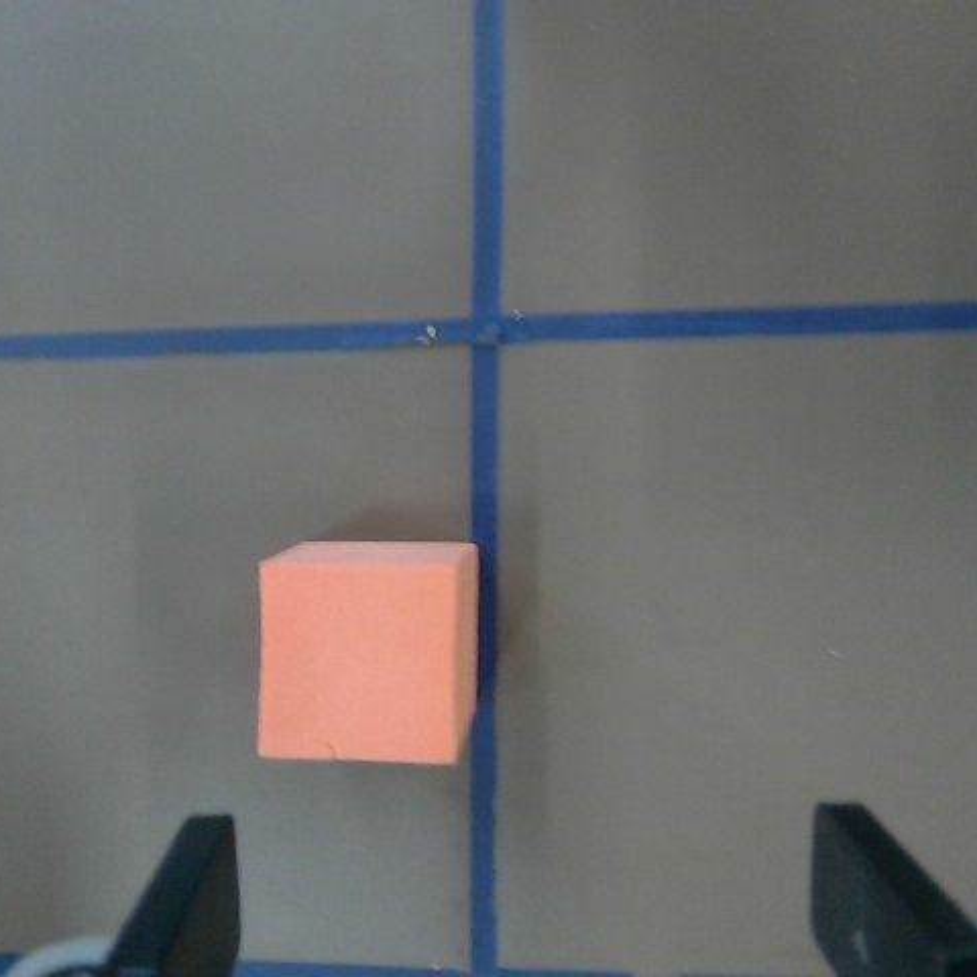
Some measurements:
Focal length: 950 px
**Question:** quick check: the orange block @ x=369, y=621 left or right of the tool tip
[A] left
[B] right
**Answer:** A

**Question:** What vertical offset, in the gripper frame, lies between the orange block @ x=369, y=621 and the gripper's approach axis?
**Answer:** 0.8 centimeters up

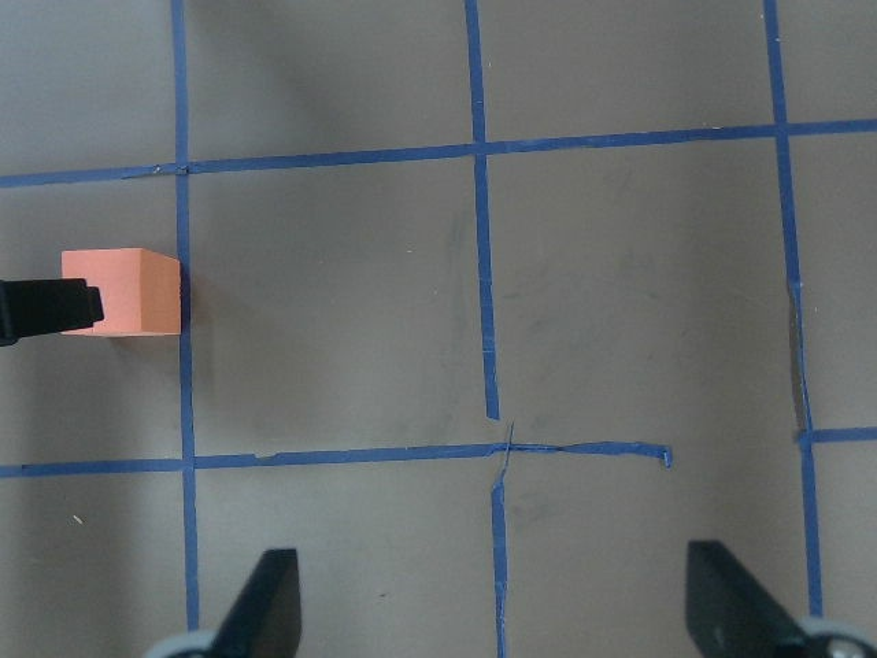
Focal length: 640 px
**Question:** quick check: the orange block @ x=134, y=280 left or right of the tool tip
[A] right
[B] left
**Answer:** B

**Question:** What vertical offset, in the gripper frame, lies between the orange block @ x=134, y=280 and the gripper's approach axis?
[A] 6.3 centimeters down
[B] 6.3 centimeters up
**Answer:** B

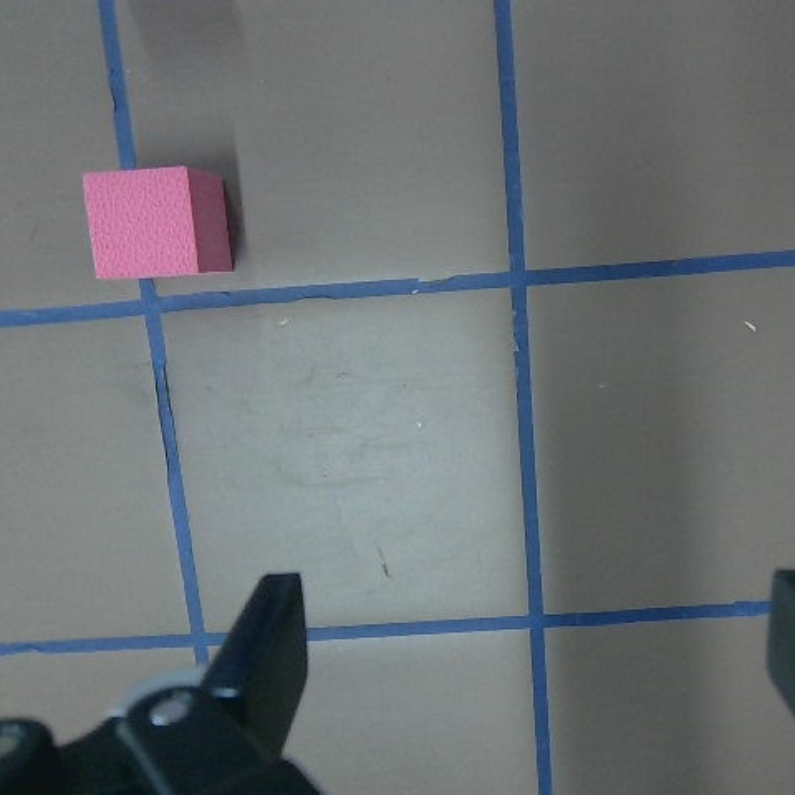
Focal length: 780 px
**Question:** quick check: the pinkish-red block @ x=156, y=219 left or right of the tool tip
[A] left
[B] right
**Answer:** A

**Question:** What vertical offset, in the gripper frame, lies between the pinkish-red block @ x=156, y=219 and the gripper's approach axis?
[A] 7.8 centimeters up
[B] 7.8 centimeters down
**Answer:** A

